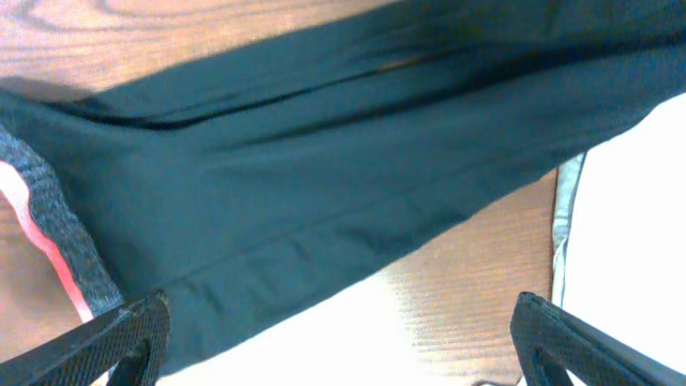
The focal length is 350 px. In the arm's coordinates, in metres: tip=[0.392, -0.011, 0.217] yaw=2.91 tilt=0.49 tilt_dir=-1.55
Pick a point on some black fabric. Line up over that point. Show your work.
Black fabric: at (268, 167)
Going straight down, the gripper lands at: (373, 241)
Gap right in the picture ≈ -0.099 m
Gap up in the picture ≈ 0.069 m
Picture right, in the arm's axes = (cos(yaw), sin(yaw)) = (cos(2.91), sin(2.91)) = (-0.973, 0.230)
Picture up, in the arm's axes = (-sin(yaw), cos(yaw)) = (-0.230, -0.973)
Move = gap right × picture right + gap up × picture up = -0.099 × (-0.973, 0.230) + 0.069 × (-0.230, -0.973) = (0.080, -0.090) m
New position = tip + move = (0.392, -0.011) + (0.080, -0.090) = (0.472, -0.101) m
Length of the move = √(0.080² + (-0.090)²) = 0.120 m
Lined up to begin with (within 0.02 m)? 0.120 ≥ 0.02, so no
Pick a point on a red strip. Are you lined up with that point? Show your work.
Red strip: at (46, 245)
Going straight down, the gripper lands at: (373, 241)
Gap right in the picture ≈ -0.335 m
Gap up in the picture ≈ -0.009 m
Picture right, in the arm's axes = (cos(yaw), sin(yaw)) = (cos(2.91), sin(2.91)) = (-0.973, 0.230)
Picture up, in the arm's axes = (-sin(yaw), cos(yaw)) = (-0.230, -0.973)
Move = gap right × picture right + gap up × picture up = -0.335 × (-0.973, 0.230) + (-0.009) × (-0.230, -0.973) = (0.328, -0.068) m
New position = tip + move = (0.392, -0.011) + (0.328, -0.068) = (0.720, -0.079) m
Length of the move = √(0.328² + (-0.068)²) = 0.335 m
Lined up (within 0.02 m)? 0.335 ≥ 0.02, so no
